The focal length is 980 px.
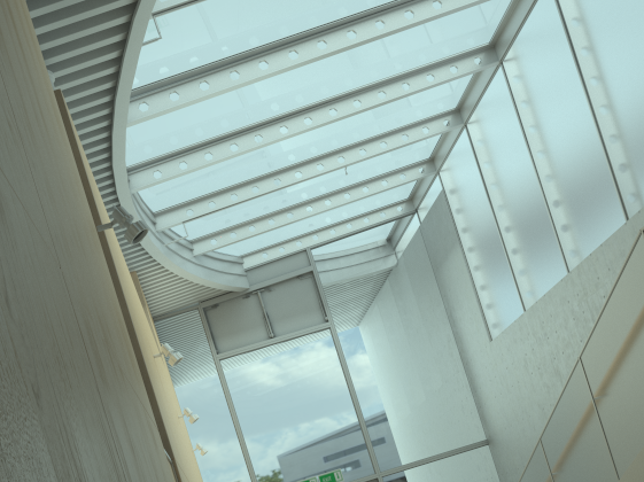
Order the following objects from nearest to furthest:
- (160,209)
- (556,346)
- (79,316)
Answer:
(79,316) < (556,346) < (160,209)

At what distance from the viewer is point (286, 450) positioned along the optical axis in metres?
15.7

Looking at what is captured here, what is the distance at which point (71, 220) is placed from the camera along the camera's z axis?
2.75 meters

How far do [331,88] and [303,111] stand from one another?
0.43 metres

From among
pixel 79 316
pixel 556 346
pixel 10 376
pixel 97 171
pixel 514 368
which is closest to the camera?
pixel 10 376

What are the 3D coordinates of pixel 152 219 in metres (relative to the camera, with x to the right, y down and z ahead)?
(-2.15, -0.24, 12.91)

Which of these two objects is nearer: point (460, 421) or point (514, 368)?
point (514, 368)

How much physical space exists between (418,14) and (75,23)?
3975 mm

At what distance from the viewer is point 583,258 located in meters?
11.1

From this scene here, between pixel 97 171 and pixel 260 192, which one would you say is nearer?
pixel 97 171

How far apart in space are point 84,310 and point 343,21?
838 cm

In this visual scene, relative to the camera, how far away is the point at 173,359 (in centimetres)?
761

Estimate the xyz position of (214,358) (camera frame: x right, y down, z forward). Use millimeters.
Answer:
(-1759, 1873, 15998)

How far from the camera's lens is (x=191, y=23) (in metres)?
9.10

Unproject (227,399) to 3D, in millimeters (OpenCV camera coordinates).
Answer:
(-1533, 2520, 15805)

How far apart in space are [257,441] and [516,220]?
5639 millimetres

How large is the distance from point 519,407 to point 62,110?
9.97 meters

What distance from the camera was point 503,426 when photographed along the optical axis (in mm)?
14982

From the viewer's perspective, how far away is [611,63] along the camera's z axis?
9713mm

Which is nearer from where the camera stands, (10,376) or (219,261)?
(10,376)

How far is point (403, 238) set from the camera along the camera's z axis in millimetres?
16962

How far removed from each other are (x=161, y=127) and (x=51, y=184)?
27.9 ft

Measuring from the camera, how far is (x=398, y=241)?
16.9 meters
